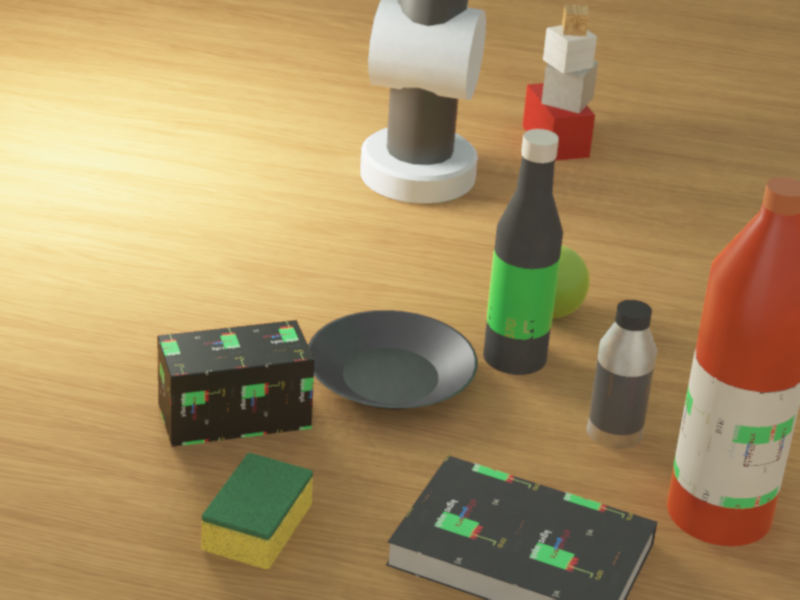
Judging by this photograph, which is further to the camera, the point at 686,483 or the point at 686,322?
the point at 686,322

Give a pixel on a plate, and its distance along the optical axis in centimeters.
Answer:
(392,359), 161.4 centimeters

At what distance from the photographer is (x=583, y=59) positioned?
1935mm

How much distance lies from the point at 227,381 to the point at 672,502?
1.260 ft

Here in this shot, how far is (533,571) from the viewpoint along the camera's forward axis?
4.421 feet

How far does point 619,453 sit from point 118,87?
0.842 meters

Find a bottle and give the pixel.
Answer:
(743,381)

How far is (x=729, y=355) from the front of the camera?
133.5 cm

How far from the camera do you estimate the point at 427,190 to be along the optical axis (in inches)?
73.07

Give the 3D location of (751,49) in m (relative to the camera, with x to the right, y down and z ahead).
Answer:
(0.456, -0.325, 2.265)

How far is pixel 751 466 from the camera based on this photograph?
138.1 cm

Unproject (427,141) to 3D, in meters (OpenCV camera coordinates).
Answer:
(0.029, -0.168, 1.854)

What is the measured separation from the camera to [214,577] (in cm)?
135.6

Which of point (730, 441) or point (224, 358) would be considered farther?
point (224, 358)

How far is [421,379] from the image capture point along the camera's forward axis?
1.590 meters

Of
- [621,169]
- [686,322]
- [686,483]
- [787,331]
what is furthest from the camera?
[621,169]

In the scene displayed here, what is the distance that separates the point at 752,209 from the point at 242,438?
2.267ft

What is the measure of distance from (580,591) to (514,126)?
0.824 metres

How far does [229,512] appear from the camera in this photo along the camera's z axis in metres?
1.366
